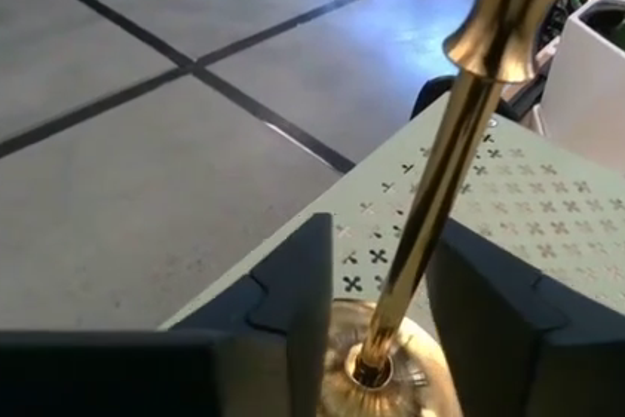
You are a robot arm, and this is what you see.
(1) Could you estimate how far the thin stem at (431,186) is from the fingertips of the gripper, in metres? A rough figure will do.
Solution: 0.04 m
